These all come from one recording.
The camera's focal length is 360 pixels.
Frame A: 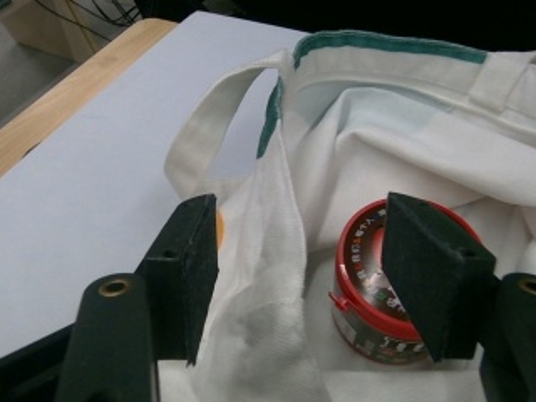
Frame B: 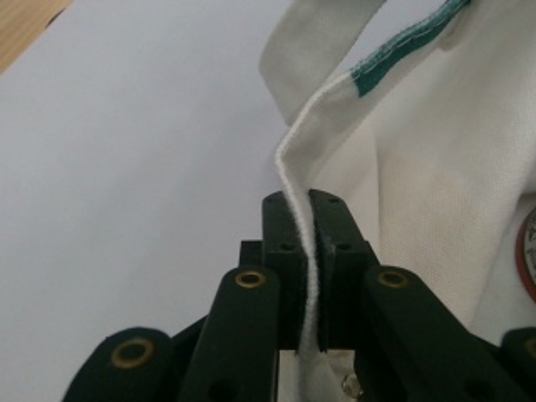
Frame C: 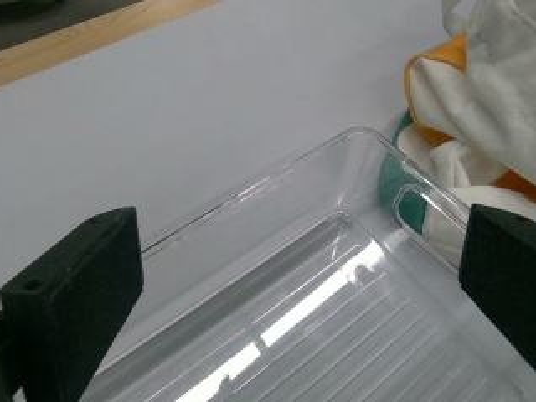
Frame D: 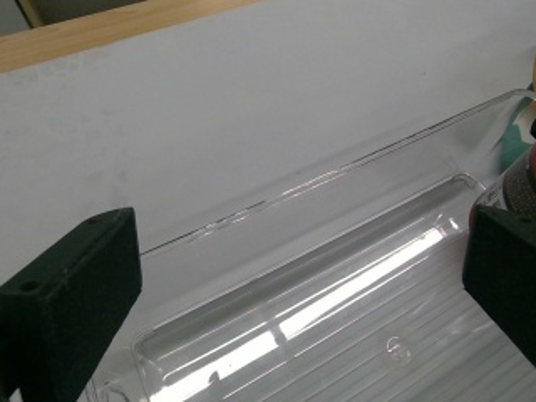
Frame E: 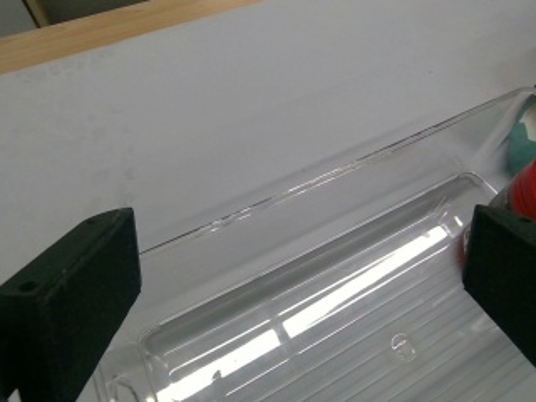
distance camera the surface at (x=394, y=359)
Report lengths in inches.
7.7 inches
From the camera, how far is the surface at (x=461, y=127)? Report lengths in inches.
11.6 inches
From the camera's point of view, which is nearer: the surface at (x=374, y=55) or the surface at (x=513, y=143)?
the surface at (x=513, y=143)
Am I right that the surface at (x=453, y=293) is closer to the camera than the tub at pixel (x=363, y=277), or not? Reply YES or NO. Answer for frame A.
YES
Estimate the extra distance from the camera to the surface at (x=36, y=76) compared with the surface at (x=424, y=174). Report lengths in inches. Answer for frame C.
6.2 inches
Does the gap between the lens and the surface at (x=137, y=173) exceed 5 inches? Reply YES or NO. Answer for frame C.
YES
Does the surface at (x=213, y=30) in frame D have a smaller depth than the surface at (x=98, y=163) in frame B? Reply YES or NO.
NO
